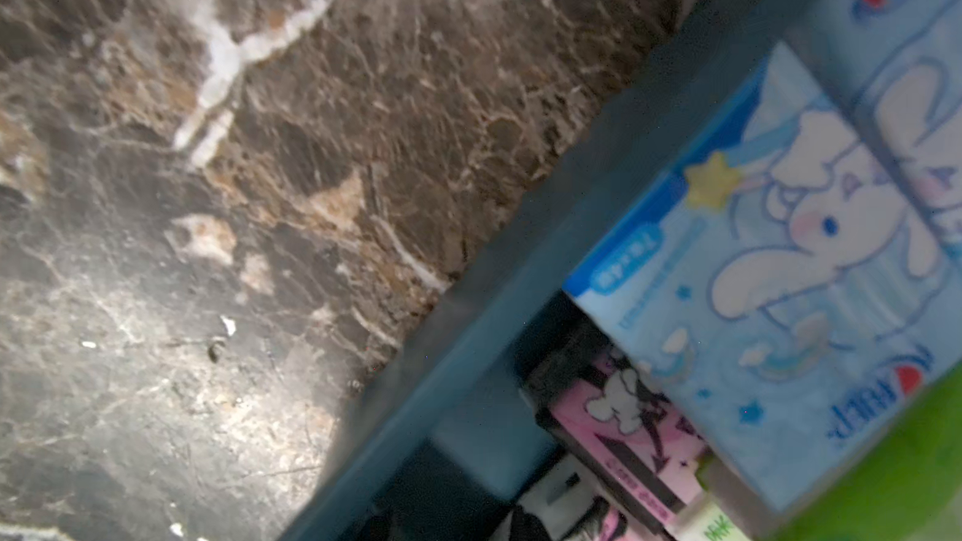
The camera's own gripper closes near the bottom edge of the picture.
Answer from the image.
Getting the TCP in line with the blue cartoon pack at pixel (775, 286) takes 5.4 centimeters right and 5.8 centimeters up.
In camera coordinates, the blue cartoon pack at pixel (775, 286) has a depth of 6.8 centimeters.
